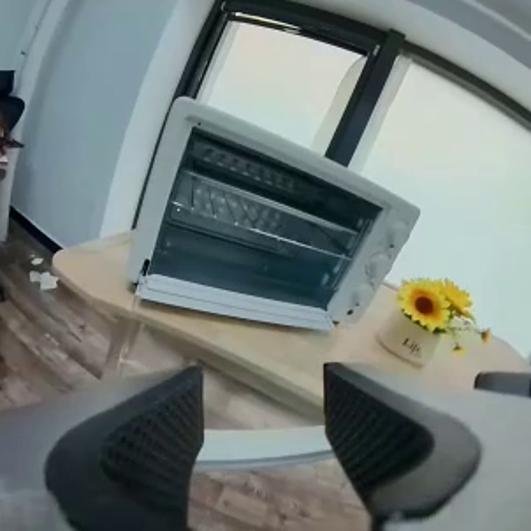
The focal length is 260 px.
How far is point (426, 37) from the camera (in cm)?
88.5
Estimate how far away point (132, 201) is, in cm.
138.1
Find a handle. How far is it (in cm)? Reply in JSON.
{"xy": [262, 445], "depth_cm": 21.2}
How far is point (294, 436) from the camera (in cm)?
23.2
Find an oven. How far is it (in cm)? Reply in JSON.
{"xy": [271, 232], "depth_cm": 39.0}
